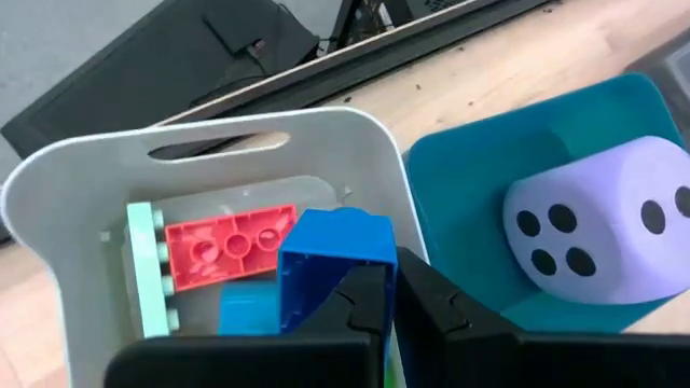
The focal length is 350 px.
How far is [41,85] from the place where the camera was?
96.8cm

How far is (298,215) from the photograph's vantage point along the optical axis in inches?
8.11

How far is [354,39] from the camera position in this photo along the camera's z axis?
801 mm

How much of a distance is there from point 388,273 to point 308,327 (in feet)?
0.107

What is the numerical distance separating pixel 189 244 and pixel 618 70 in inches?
14.48

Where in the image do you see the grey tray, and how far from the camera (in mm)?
[216,128], 132 mm

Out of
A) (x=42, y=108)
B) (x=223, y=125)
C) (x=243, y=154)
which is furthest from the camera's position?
(x=42, y=108)

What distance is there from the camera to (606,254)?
175 millimetres

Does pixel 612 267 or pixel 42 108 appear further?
pixel 42 108

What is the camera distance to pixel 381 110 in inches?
9.45

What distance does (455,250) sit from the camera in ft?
0.766

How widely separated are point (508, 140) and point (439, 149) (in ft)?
0.235

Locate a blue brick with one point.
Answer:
[322, 248]

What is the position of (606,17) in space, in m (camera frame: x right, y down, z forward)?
(0.233, -0.162, 0.312)

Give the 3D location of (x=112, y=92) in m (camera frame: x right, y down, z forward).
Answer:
(-0.360, -0.162, 0.530)

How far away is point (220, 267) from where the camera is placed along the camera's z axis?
0.563 feet

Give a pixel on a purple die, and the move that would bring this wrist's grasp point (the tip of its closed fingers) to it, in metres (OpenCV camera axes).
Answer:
(604,233), offset (0.118, -0.001, 0.063)

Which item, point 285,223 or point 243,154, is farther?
point 285,223

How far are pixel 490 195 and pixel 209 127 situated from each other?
19.4 centimetres

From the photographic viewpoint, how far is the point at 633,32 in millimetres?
316

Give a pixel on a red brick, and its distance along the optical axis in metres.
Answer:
[230,243], 0.175 metres
